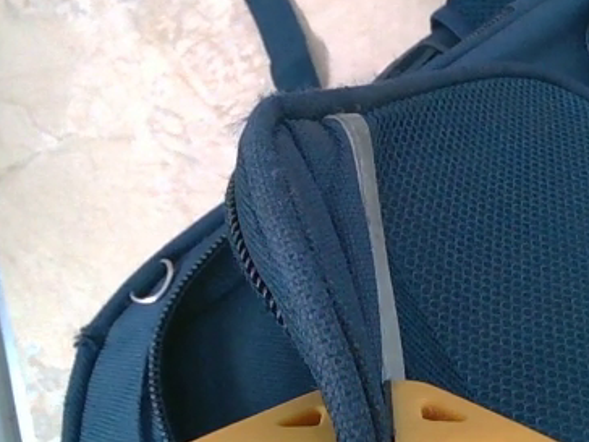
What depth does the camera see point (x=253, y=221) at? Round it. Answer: 9 centimetres.
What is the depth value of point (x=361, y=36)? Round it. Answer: 34 centimetres.
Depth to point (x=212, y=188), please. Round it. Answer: 36 centimetres.
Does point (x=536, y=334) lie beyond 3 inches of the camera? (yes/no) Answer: Yes.
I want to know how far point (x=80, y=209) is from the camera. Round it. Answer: 39 centimetres.
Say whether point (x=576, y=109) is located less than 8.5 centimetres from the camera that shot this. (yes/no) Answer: No.
